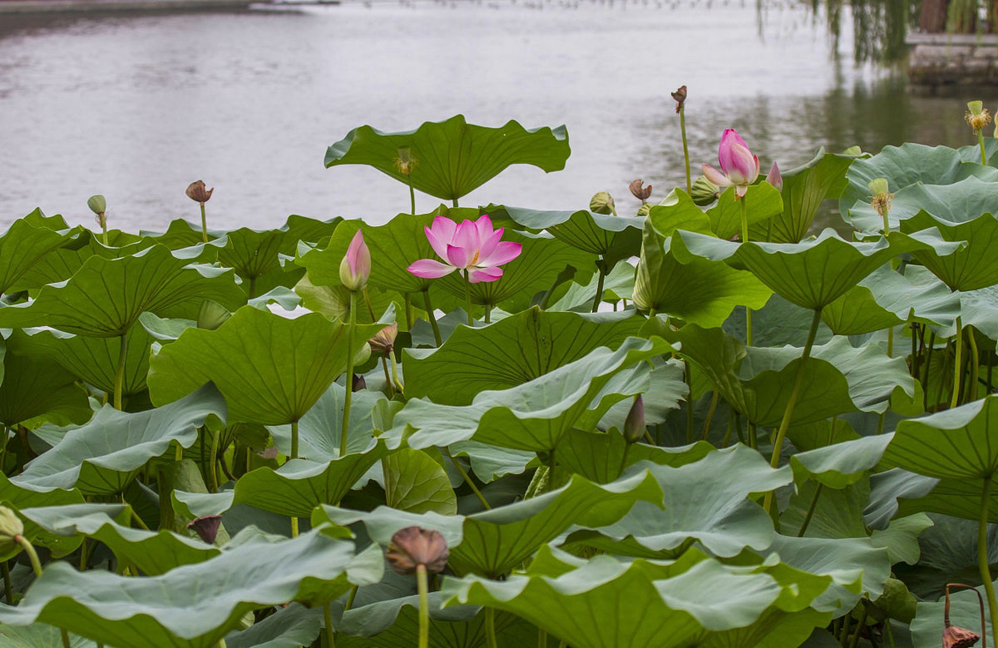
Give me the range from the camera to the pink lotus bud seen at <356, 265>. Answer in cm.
270.4 cm.

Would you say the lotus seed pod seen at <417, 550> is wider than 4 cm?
yes

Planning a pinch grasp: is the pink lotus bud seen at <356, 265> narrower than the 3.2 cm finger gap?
no

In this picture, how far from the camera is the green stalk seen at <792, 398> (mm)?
It's roughly 2730 mm from the lens.

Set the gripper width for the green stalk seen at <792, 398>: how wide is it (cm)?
Just about 1.1 cm.

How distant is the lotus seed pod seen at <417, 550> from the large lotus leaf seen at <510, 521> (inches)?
Around 7.3 in, point to point.

